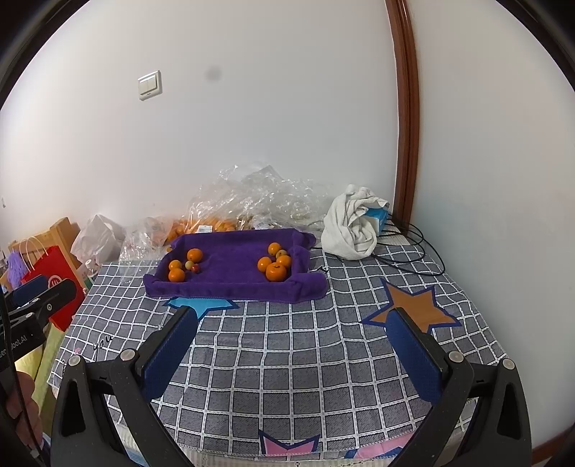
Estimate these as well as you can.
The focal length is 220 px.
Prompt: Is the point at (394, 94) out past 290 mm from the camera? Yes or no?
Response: yes

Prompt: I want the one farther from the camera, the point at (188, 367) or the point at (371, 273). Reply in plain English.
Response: The point at (371, 273).

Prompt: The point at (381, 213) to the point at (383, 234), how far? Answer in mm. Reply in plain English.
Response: Roughly 61 mm in a straight line.

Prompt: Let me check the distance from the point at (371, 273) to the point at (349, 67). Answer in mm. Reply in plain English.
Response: It's about 585 mm.

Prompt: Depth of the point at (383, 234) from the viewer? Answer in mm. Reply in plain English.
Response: I'd estimate 587 mm.

